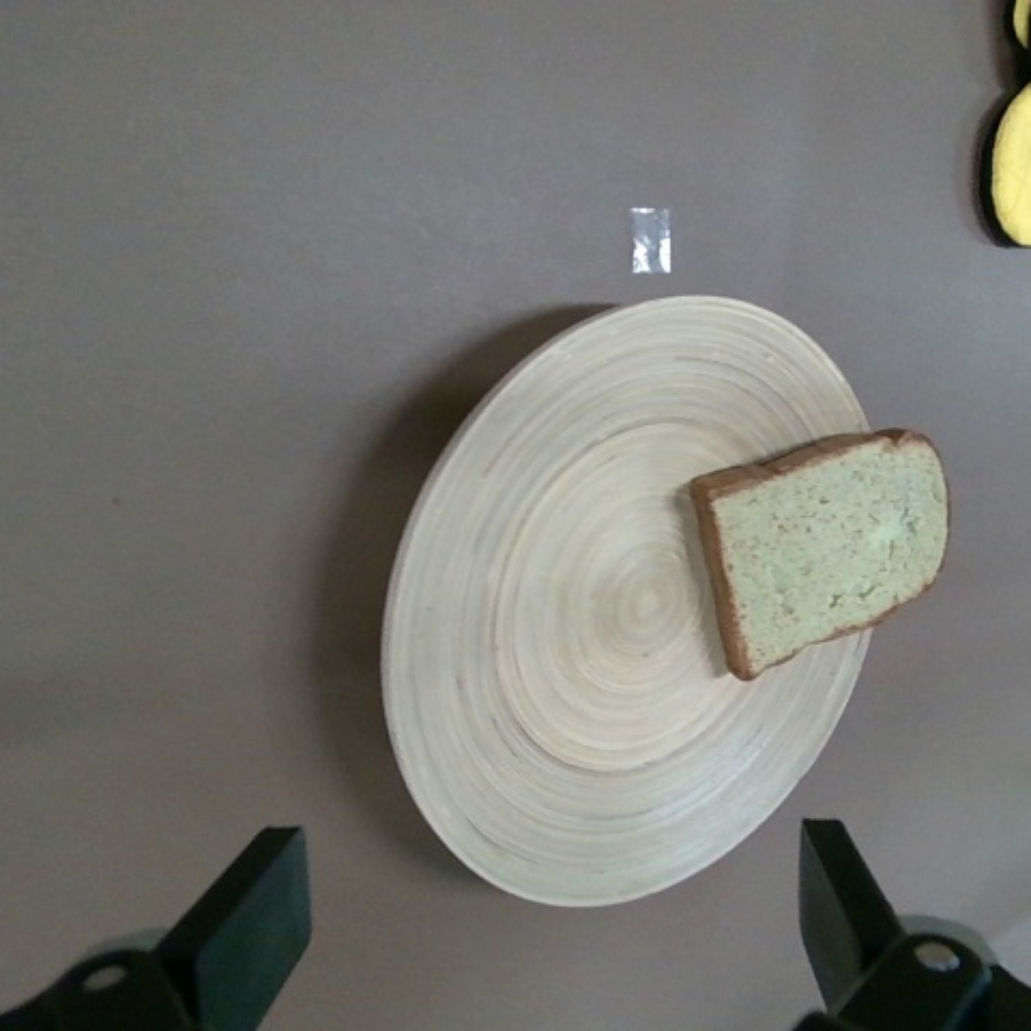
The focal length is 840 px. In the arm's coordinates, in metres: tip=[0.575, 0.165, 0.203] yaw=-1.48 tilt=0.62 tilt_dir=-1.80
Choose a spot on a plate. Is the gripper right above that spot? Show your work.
Plate: at (561, 645)
Going straight down, the gripper lands at: (290, 569)
Gap right in the picture ~ 0.118 m
Gap up in the picture ~ -0.060 m
Picture right, in the arm's axes = (cos(yaw), sin(yaw)) = (cos(-1.48), sin(-1.48)) = (0.091, -0.996)
Picture up, in the arm's axes = (-sin(yaw), cos(yaw)) = (0.996, 0.091)
Move = gap right * picture right + gap up * picture up = 0.118 * (0.091, -0.996) + (-0.060) * (0.996, 0.091) = (-0.049, -0.123) m
Goal = tip + move = (0.575, 0.165) + (-0.049, -0.123) = (0.526, 0.042) m
Distance to move = sqrt((-0.049)**2 + (-0.123)**2) = 0.132 m
Lined up (within 0.02 m)? 0.132 >= 0.02, so no
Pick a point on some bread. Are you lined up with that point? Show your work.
Bread: at (823, 548)
Going straight down, the gripper lands at: (290, 569)
Gap right in the picture ~ 0.261 m
Gap up in the picture ~ -0.030 m, ignoring height (the point only appears above the landing spot because of the viewpoint)
Picture right, in the arm's axes = (cos(yaw), sin(yaw)) = (cos(-1.48), sin(-1.48)) = (0.091, -0.996)
Picture up, in the arm's axes = (-sin(yaw), cos(yaw)) = (0.996, 0.091)
Move = gap right * picture right + gap up * picture up = 0.261 * (0.091, -0.996) + (-0.030) * (0.996, 0.091) = (-0.006, -0.263) m
Goal = tip + move = (0.575, 0.165) + (-0.006, -0.263) = (0.569, -0.098) m
Distance to move = sqrt((-0.006)**2 + (-0.263)**2) = 0.263 m
Lined up (within 0.02 m)? 0.263 >= 0.02, so no
